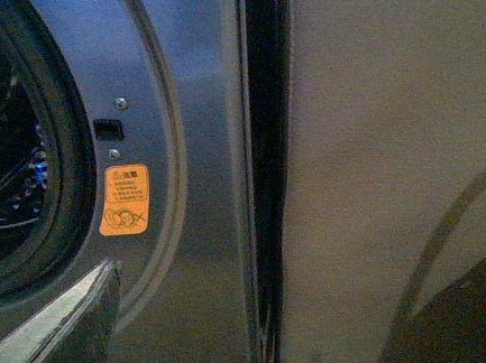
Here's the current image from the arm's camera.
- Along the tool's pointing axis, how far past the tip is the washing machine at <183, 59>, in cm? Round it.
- About 18 centimeters
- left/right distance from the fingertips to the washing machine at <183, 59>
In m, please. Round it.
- 0.05 meters left
